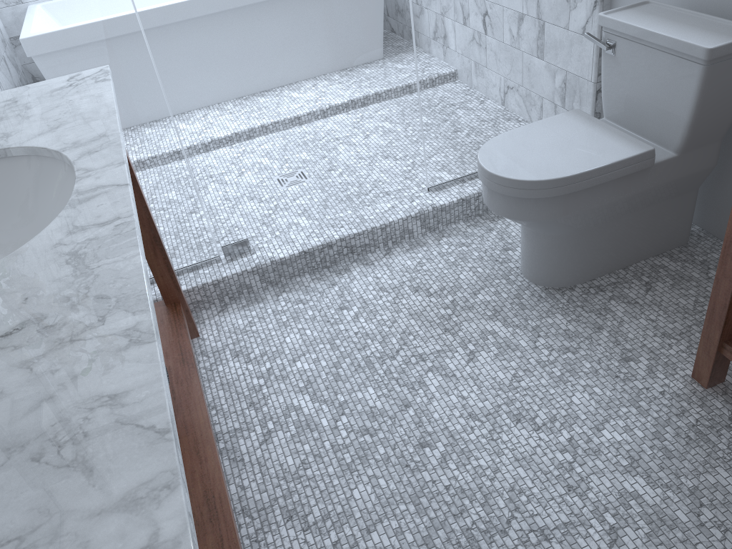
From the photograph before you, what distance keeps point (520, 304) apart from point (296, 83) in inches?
134

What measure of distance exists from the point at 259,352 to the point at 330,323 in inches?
9.8

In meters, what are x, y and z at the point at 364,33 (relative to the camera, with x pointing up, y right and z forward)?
(1.90, -0.01, 5.00)

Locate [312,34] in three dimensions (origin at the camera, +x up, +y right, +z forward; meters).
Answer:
(1.83, -0.41, 4.84)

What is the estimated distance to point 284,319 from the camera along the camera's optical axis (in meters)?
2.13

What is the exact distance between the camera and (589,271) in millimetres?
2050

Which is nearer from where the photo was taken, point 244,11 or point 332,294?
point 332,294

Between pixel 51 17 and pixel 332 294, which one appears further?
pixel 51 17

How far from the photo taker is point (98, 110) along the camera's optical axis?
144cm

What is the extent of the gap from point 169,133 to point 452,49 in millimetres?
2283

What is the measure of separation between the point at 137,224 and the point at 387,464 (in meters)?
0.93

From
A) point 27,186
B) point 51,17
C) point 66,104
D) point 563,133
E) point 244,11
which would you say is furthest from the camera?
point 51,17

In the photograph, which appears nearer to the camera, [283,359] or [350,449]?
[350,449]

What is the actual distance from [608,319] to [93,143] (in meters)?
1.49

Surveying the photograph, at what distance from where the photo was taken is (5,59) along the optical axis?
4.91 meters

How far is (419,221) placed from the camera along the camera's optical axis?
7.79ft

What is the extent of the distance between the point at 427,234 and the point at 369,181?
1831 mm

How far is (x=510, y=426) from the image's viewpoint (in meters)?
1.65

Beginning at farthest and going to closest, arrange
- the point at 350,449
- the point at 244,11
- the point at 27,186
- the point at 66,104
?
the point at 244,11, the point at 350,449, the point at 66,104, the point at 27,186

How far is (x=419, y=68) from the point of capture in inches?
198

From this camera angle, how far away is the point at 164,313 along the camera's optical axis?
1.98 meters

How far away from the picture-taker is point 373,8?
498 cm

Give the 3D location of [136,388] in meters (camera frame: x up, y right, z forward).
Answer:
(-0.12, -0.25, 0.69)
